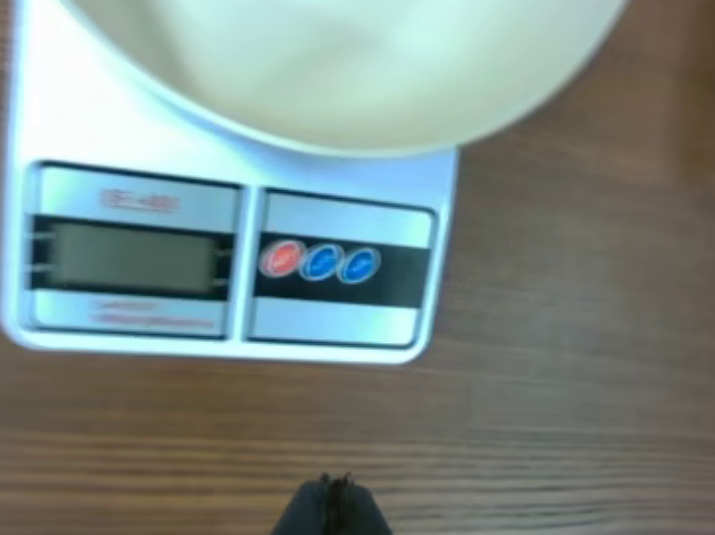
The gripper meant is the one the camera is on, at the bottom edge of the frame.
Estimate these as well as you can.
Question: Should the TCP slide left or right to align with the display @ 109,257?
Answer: left

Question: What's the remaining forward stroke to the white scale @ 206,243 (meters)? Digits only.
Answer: 0.134

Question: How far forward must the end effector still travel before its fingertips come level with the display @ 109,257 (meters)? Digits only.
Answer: 0.124

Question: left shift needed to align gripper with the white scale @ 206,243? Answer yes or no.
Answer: yes

